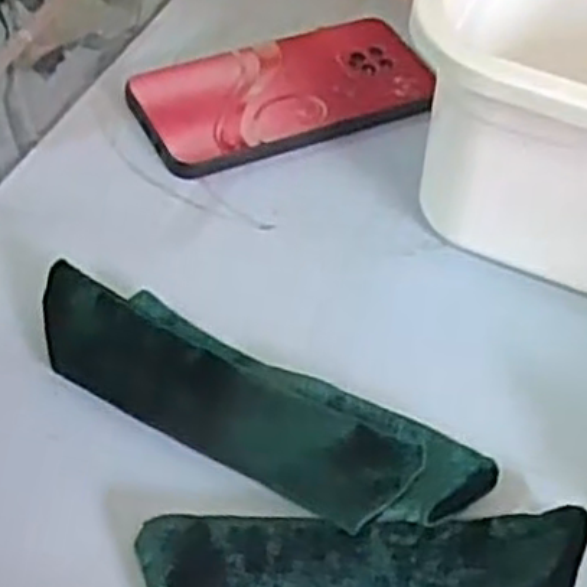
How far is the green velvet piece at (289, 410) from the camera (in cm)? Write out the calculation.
Opposite edges: (42, 303), (468, 507)
Actual span across the line of sight ≈ 19.7 cm
Span in the image = √((468 − 42)² + (507 − 303)²) = 472 px
Focal length ≈ 990 px
Distance = focal length × actual span ÷ span in the image = 990 × 19.7 ÷ 472 = 41.3 cm
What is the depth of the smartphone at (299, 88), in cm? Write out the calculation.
Opposite edges: (144, 131), (424, 63)
Actual span across the line of sight ≈ 15.9 cm
Span in the image = √((424 − 144)² + (131 − 63)²) = 288 px
Distance = focal length × actual span ÷ span in the image = 990 × 15.9 ÷ 288 = 54.7 cm
